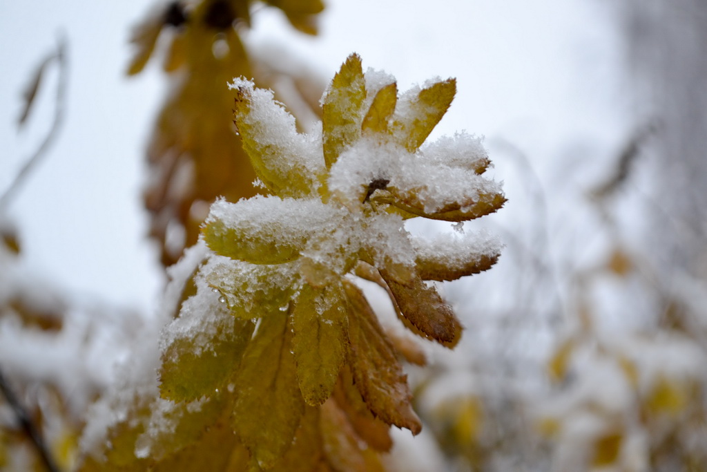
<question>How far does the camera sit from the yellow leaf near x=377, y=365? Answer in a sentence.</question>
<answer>The yellow leaf near x=377, y=365 sits 4.4 in from the camera.</answer>
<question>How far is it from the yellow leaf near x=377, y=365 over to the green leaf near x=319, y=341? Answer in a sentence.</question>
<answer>The Euclidean distance from the yellow leaf near x=377, y=365 to the green leaf near x=319, y=341 measures 0.6 in.</answer>
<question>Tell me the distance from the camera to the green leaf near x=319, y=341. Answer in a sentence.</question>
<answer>The green leaf near x=319, y=341 has a depth from the camera of 3.9 in.</answer>
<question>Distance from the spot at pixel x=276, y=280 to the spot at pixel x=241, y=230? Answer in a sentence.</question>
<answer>distance from the spot at pixel x=241, y=230 to the spot at pixel x=276, y=280 is roughly 0.4 in</answer>
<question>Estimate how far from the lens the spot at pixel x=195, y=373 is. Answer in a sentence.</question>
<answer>The picture puts the spot at pixel x=195, y=373 at a depth of 4.1 in.</answer>
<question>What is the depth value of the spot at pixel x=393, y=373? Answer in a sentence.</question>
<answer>The camera is separated from the spot at pixel x=393, y=373 by 4.4 in.</answer>
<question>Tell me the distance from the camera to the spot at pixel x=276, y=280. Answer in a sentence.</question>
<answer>The range from the camera to the spot at pixel x=276, y=280 is 4.0 in.</answer>
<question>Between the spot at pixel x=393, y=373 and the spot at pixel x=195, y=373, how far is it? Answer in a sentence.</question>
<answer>In the real scene, the spot at pixel x=195, y=373 and the spot at pixel x=393, y=373 are separated by 1.3 in, point to point.</answer>
